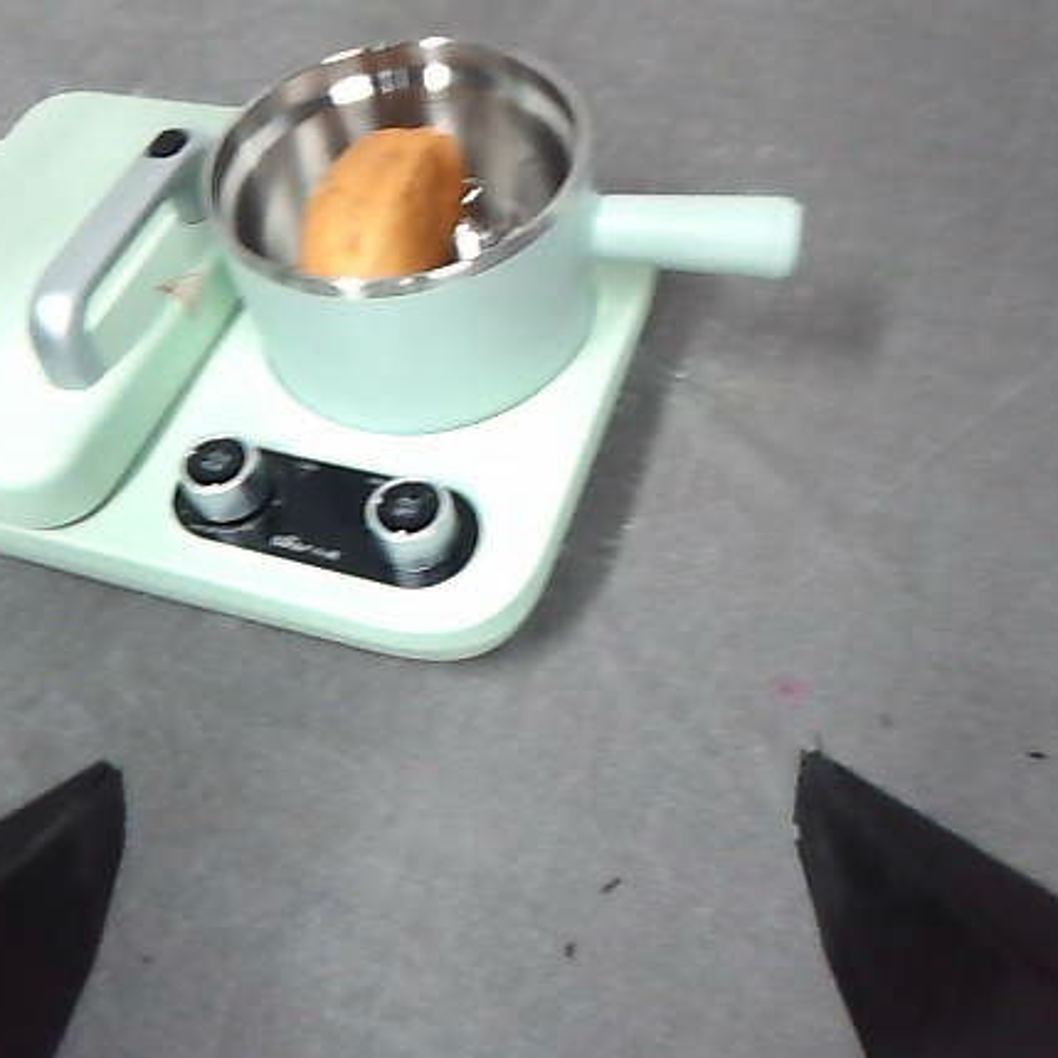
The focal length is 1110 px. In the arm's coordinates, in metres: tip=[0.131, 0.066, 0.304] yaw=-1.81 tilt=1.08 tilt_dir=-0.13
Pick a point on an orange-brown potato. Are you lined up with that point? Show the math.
Orange-brown potato: at (381, 200)
Spot straight below the gripper: below the picture
Offset right in the picture ≈ -0.057 m
Offset up in the picture ≈ 0.320 m
Picture right, in the arm's axes = (cos(yaw), sin(yaw)) = (cos(-1.81), sin(-1.81)) = (-0.237, -0.972)
Picture up, in the arm's axes = (-sin(yaw), cos(yaw)) = (0.972, -0.237)
Move = offset right × picture right + offset up × picture up = -0.057 × (-0.237, -0.972) + 0.320 × (0.972, -0.237) = (0.325, -0.020) m
Goal = tip + move = (0.131, 0.066) + (0.325, -0.020) = (0.456, 0.046) m
Distance to move = √(0.325² + (-0.020)²) = 0.326 m
Lined up (within 0.02 m)? 0.326 ≥ 0.02, so no
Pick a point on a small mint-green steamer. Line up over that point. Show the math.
Small mint-green steamer: at (413, 309)
Spot straight below the gripper: below the picture
Offset right in the picture ≈ -0.046 m
Offset up in the picture ≈ 0.271 m
Picture right, in the arm's axes = (cos(yaw), sin(yaw)) = (cos(-1.81), sin(-1.81)) = (-0.237, -0.972)
Picture up, in the arm's axes = (-sin(yaw), cos(yaw)) = (0.972, -0.237)
Move = offset right × picture right + offset up × picture up = -0.046 × (-0.237, -0.972) + 0.271 × (0.972, -0.237) = (0.274, -0.020) m
Goal = tip + move = (0.131, 0.066) + (0.274, -0.020) = (0.405, 0.046) m
Distance to move = √(0.274² + (-0.020)²) = 0.275 m
Lined up before the move (within 0.02 m)? 0.275 ≥ 0.02, so no
